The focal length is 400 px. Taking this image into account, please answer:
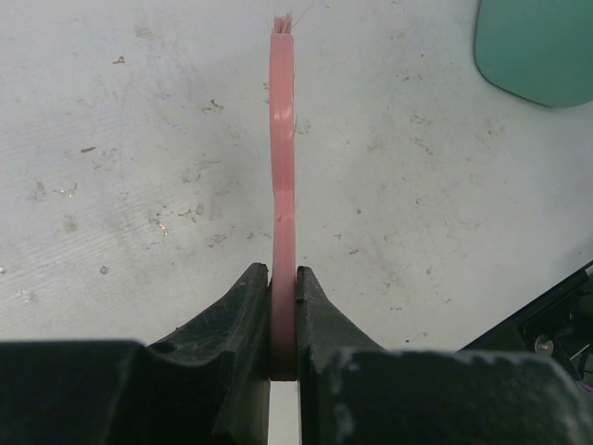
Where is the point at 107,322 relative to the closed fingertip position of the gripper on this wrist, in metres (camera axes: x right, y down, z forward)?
(-0.161, 0.068, 0.199)

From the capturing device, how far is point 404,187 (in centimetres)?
46.3

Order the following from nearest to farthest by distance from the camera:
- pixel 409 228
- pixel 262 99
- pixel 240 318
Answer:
pixel 240 318, pixel 262 99, pixel 409 228

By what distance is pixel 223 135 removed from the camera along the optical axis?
40.4 centimetres

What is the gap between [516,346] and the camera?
48.5 cm

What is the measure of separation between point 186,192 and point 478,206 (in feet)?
1.14

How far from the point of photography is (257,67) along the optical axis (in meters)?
0.42

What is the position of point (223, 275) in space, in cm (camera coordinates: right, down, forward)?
(-7.0, 5.1, 38.5)

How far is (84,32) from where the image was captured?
37.5cm

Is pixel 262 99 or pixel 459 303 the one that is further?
pixel 459 303

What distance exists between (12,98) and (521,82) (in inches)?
21.89

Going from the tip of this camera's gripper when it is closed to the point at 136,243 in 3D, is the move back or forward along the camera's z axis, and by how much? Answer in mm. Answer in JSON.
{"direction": "forward", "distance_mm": 215}

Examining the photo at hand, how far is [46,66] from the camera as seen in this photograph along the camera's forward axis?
14.19 inches

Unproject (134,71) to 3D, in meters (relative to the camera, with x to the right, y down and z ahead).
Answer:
(-0.155, -0.144, 0.384)

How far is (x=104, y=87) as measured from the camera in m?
0.37

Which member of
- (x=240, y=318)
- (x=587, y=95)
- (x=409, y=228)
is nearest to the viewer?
(x=240, y=318)

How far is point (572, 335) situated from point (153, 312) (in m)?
0.51

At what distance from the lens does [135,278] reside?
360mm

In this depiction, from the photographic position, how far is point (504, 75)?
50.3cm

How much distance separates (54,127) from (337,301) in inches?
12.40

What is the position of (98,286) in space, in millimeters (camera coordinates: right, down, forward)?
(-174, 57, 350)

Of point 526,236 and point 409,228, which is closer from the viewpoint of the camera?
point 409,228

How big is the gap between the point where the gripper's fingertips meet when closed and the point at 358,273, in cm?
29.2

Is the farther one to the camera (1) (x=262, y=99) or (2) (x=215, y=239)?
(1) (x=262, y=99)

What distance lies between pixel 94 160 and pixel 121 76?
3.40 inches

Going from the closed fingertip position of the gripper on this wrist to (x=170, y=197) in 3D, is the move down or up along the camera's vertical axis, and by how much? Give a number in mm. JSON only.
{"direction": "up", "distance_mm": 42}

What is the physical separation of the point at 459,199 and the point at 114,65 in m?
0.40
